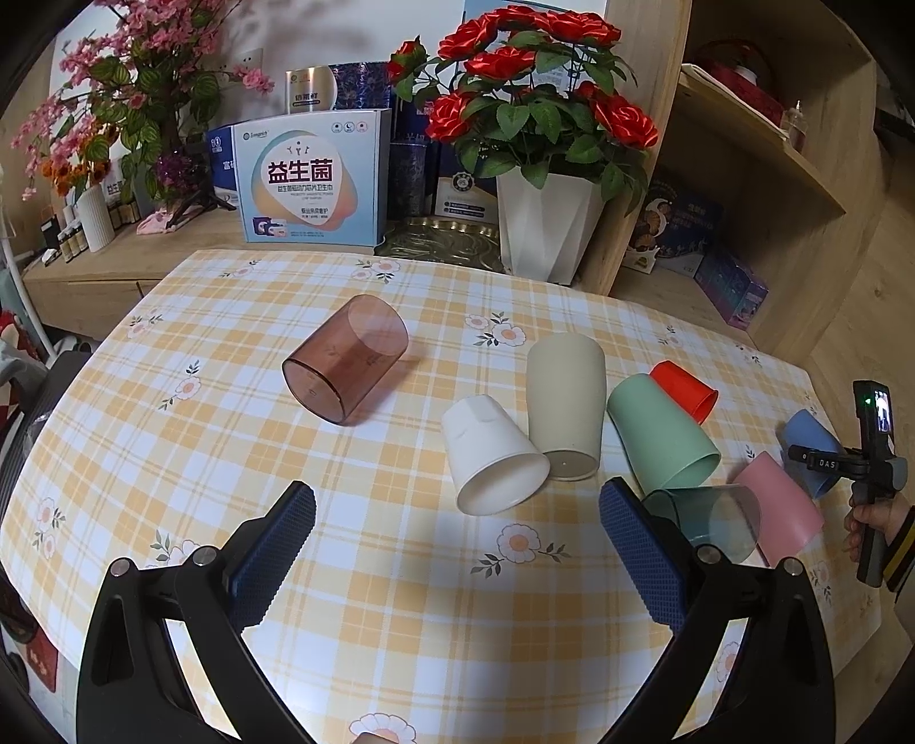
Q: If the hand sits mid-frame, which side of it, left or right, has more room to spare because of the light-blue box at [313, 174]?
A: Right
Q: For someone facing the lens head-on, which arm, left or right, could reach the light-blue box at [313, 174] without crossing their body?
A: Right
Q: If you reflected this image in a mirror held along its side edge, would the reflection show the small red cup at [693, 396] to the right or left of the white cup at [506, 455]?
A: Left
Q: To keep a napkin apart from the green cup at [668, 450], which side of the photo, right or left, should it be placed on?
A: Left
